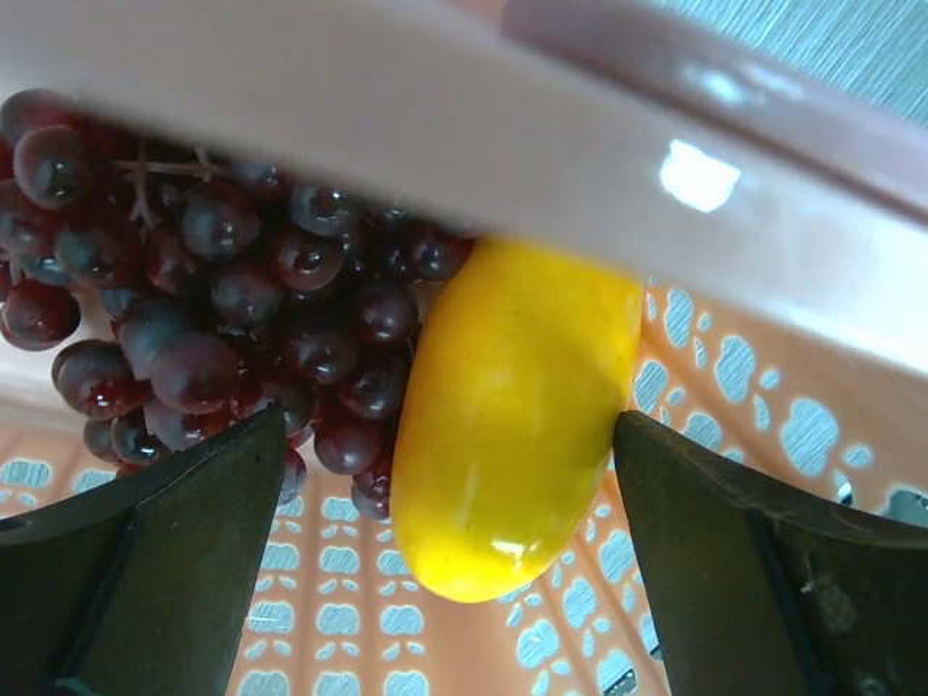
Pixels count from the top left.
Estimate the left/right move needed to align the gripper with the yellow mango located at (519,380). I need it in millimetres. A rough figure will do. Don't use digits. right: seventeen millimetres
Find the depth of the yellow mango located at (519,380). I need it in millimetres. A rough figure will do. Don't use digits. one hundred thirty-four millimetres
